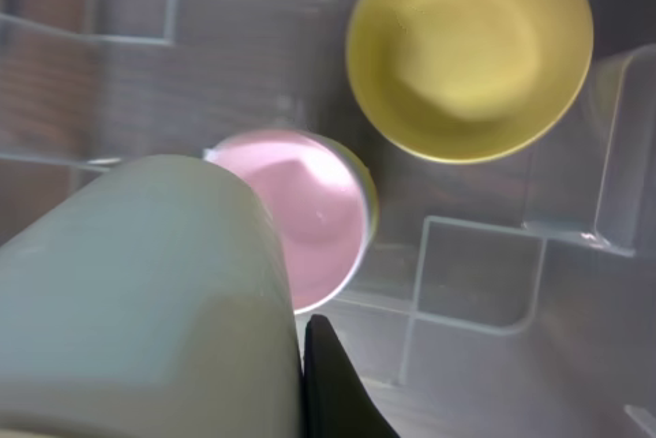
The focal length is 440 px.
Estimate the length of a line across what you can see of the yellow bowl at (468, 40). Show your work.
Actual span ≈ 11.8 cm
Edge pixels: (347, 55), (589, 55)
Span in the image = 589 - 347 = 242 px
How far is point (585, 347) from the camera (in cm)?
28.1
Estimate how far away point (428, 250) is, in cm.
30.1
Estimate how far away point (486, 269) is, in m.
0.293
